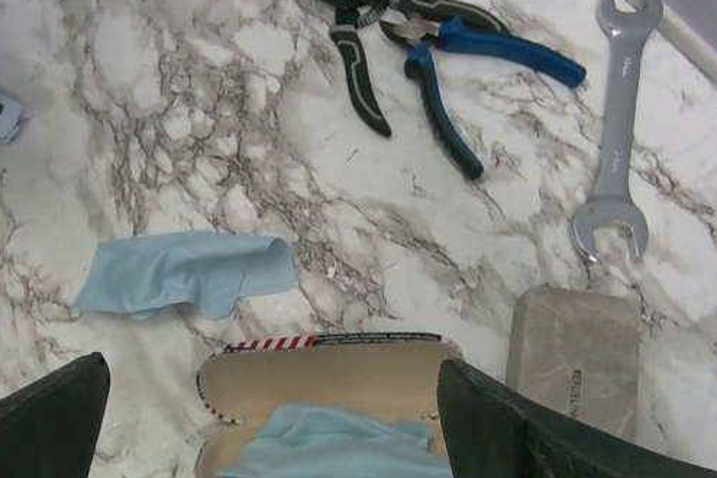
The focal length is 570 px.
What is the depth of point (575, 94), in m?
0.412
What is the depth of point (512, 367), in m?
0.346
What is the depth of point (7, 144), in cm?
46.2
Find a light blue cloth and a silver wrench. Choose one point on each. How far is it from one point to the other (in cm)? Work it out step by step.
Light blue cloth: pixel (139, 275), depth: about 39.2 cm
Silver wrench: pixel (610, 206), depth: about 37.6 cm
Gap across the image: about 32.1 cm
Depth gap = 39.2 - 37.6 = 1.6 cm
Straight-line distance = sqrt(gap across the image^2 + depth gap^2) = sqrt(32.1^2 + 1.6^2) = 32.1 cm
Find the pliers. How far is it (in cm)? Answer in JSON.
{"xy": [452, 36], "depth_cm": 41.9}
